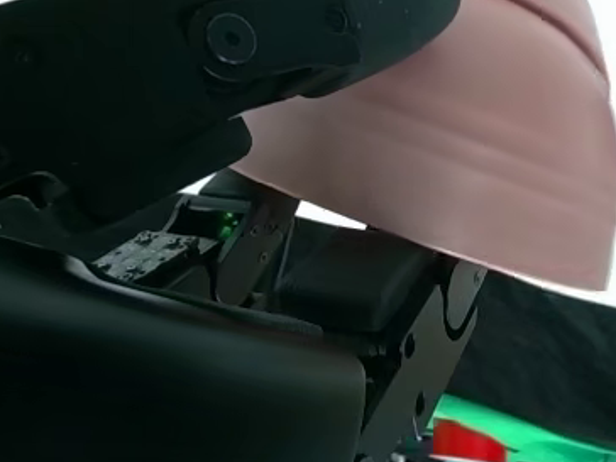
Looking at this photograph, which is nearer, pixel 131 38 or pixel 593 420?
pixel 131 38

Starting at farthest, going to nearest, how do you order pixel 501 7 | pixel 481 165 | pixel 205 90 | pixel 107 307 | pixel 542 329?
pixel 542 329 → pixel 501 7 → pixel 481 165 → pixel 205 90 → pixel 107 307

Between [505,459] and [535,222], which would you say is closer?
[535,222]

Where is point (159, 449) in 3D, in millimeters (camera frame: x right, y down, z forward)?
(-15, 22, 71)

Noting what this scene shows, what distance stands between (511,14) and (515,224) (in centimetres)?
5.0

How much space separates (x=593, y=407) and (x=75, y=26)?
2.573 ft

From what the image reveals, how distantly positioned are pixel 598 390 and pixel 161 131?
77.0 cm

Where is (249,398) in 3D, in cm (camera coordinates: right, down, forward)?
(-0.6, 1.8, 7.6)

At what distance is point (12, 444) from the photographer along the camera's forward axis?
2.45 inches

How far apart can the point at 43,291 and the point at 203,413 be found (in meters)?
0.021

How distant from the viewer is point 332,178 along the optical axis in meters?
0.126

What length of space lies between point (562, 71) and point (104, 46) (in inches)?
4.15

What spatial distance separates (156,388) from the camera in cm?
7.0

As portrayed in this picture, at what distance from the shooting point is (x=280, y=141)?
0.421 ft

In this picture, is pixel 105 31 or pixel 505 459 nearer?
pixel 105 31

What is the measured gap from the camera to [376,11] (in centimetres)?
10.5

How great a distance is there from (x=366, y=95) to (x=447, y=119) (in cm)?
1.5

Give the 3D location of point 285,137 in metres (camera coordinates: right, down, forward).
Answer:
(-0.004, -0.018, 0.128)

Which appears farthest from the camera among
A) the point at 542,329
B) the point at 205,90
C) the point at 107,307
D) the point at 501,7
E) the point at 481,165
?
the point at 542,329

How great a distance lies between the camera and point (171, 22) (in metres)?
0.085

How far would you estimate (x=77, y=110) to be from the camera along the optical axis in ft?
0.262

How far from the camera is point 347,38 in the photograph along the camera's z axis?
9.9 centimetres

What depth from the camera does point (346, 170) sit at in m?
0.125
